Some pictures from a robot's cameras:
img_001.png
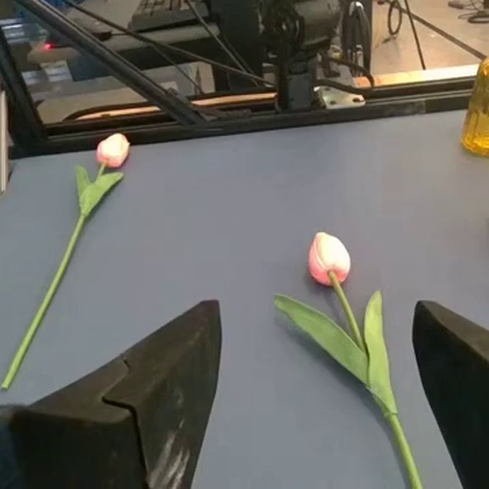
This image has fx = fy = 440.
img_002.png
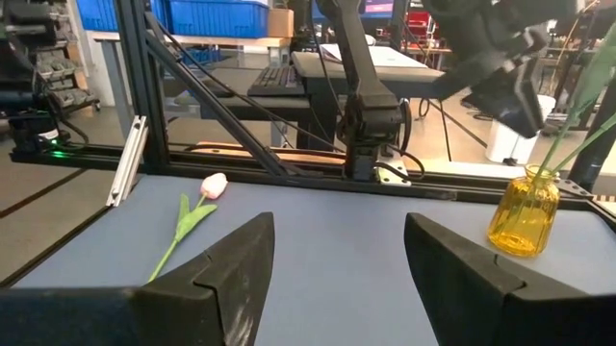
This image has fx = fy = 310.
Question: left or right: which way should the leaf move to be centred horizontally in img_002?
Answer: right

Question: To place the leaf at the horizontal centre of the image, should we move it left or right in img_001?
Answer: left

